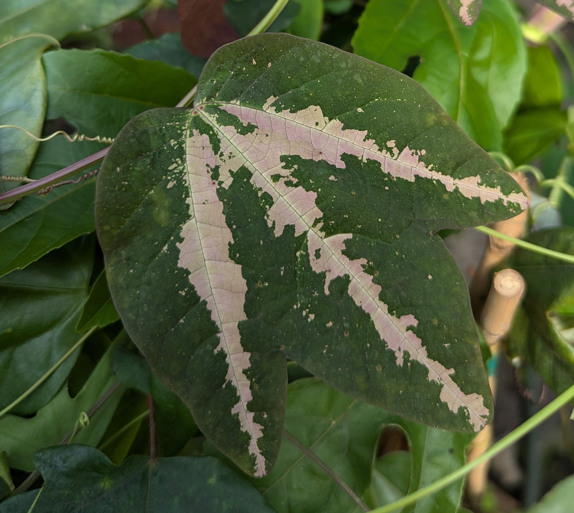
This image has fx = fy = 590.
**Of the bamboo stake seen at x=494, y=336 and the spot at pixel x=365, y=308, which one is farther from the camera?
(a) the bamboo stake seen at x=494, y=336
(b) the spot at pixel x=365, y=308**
(a)

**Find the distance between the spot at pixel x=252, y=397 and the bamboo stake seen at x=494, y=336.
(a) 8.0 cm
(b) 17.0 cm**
(a)

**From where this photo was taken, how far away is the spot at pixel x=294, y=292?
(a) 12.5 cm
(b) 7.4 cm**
(a)

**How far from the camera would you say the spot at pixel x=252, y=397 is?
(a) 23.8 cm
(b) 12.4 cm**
(b)

